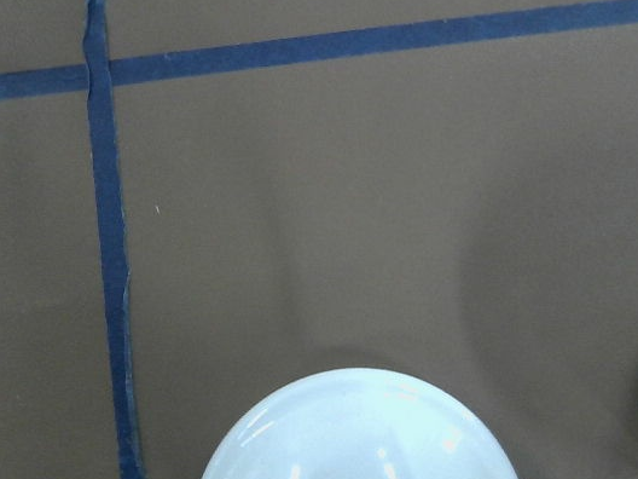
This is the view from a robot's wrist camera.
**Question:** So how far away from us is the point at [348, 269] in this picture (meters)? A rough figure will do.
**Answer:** I'd estimate 0.20 meters.

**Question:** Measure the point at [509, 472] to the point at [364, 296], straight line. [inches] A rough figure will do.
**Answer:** 3 inches or so.

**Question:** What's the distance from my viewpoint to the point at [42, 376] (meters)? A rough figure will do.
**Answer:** The depth is 0.20 meters.

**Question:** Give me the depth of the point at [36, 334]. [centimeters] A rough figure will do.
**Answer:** Maybe 20 centimeters.

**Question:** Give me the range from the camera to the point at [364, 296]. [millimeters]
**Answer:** Approximately 198 millimeters.

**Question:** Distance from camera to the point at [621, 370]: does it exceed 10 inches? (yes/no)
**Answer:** No

